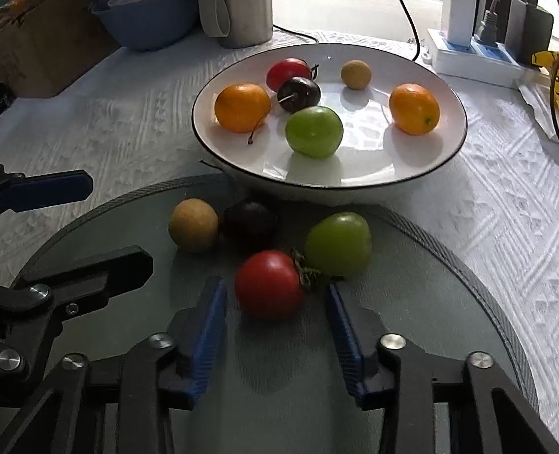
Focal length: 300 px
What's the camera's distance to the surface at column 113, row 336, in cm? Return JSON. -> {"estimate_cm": 12.7}
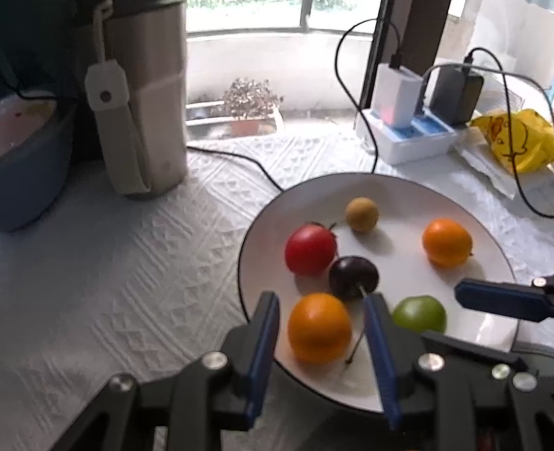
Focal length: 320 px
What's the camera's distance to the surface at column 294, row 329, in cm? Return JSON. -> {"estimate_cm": 14.5}
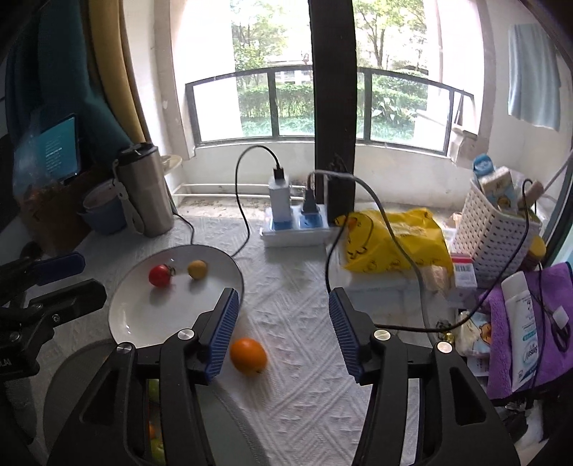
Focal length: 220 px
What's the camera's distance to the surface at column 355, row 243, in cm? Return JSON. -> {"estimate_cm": 23.8}
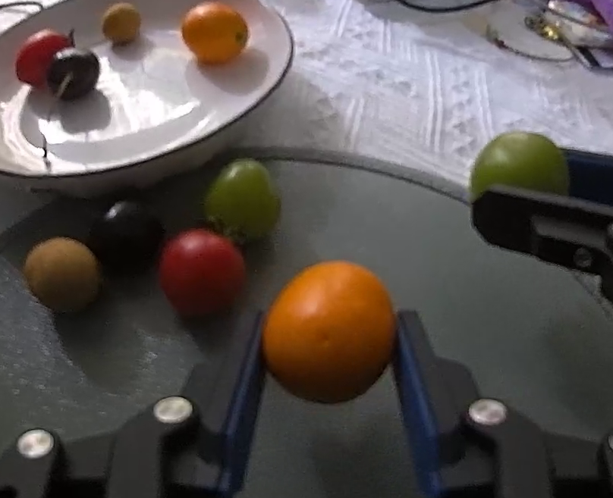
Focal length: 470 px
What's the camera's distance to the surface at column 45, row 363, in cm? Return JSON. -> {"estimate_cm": 13.9}
